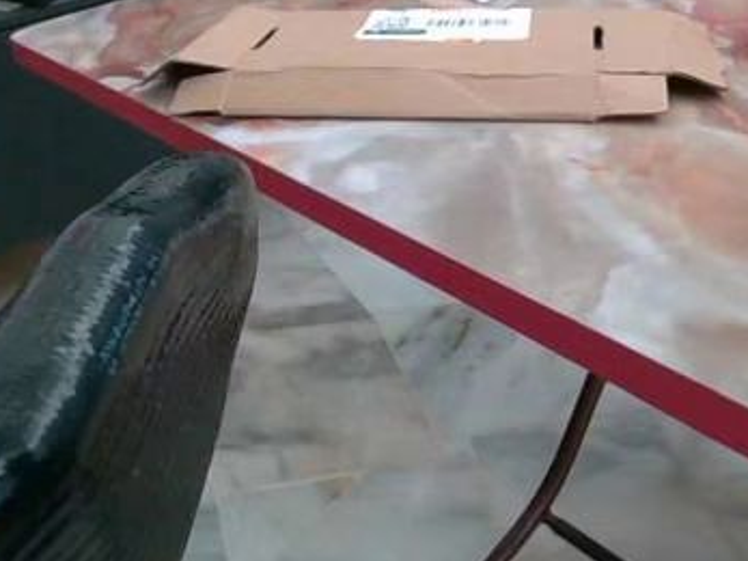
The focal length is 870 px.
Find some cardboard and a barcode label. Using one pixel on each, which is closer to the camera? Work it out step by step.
Cardboard: pixel (585, 67), depth ~ 44.0 cm
Barcode label: pixel (417, 24), depth ~ 52.1 cm
Compare the depths: 44.0 < 52.1
Closer to the camera: cardboard
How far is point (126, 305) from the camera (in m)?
0.065
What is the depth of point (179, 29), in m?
0.595
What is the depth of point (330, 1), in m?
0.622
